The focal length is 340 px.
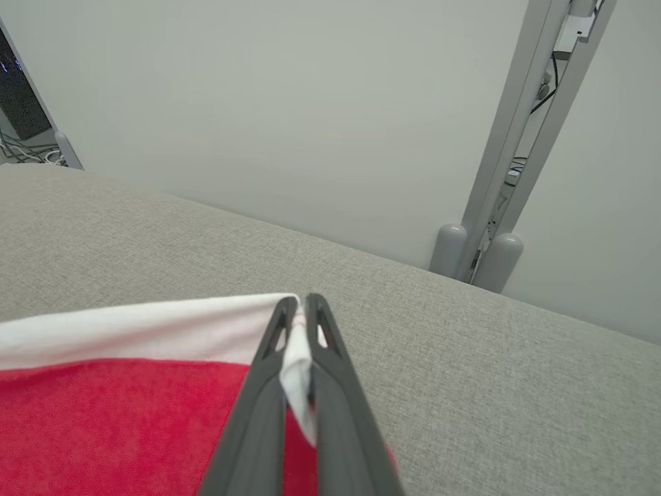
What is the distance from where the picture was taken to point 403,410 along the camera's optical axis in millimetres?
178

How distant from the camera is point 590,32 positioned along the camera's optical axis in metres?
0.314

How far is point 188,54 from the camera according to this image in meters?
0.503

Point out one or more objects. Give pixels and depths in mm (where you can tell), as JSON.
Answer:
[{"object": "white band", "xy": [132, 331]}, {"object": "grey metal post", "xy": [511, 138], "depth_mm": 396}, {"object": "grey cushion", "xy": [476, 359], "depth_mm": 207}]

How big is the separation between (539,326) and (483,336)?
4.3 cm

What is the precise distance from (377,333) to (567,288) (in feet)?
1.264

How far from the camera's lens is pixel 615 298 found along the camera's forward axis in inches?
17.81

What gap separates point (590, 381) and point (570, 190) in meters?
0.271

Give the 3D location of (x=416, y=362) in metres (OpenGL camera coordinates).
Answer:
(0.049, -0.066, -0.201)

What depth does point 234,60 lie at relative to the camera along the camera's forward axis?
47.5cm

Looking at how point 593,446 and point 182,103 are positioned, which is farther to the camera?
point 182,103

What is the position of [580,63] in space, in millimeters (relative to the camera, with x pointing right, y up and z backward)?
(234, 173, -332)

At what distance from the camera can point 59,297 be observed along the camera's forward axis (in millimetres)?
220

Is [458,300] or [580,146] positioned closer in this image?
[458,300]

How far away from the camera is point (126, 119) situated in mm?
660

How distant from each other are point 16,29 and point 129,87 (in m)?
0.341

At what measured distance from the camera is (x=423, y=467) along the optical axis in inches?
6.19

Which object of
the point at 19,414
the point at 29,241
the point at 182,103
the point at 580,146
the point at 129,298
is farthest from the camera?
the point at 182,103
